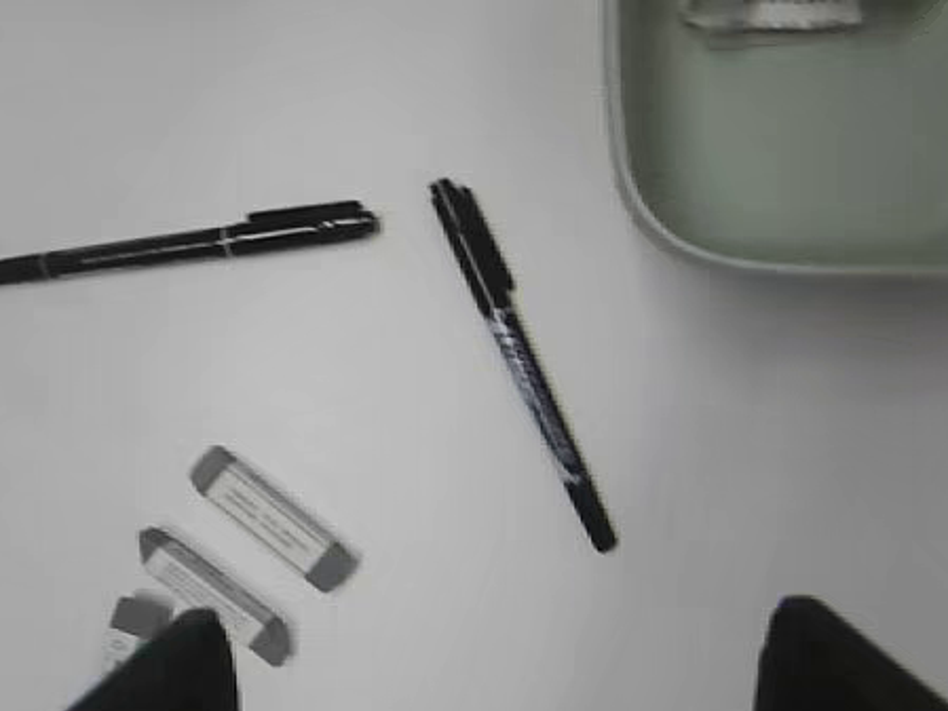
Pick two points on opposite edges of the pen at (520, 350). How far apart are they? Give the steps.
True size ~ 13.8 cm
Edge pixels: (445, 180), (609, 550)
Size in the image = sqrt((609 - 445)**2 + (550 - 180)**2) = 405 px
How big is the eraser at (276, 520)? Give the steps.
True size ~ 6.5 cm
Edge pixels: (201, 459), (346, 577)
Size in the image = sqrt((346 - 201)**2 + (577 - 459)**2) = 187 px
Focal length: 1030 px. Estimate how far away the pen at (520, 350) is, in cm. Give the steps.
Depth = focal length * true size / size in the image = 1030 * 13.8 / 405 = 35.1 cm
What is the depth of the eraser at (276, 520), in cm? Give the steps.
Depth = focal length * true size / size in the image = 1030 * 6.5 / 187 = 35.8 cm
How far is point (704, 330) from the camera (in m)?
0.355
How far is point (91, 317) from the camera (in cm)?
36.2
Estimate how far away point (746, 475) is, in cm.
36.0
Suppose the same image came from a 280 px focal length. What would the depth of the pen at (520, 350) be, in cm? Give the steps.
Depth = focal length * true size / size in the image = 280 * 13.8 / 405 = 9.5 cm
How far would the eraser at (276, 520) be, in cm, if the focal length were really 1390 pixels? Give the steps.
Depth = focal length * true size / size in the image = 1390 * 6.5 / 187 = 48.3 cm
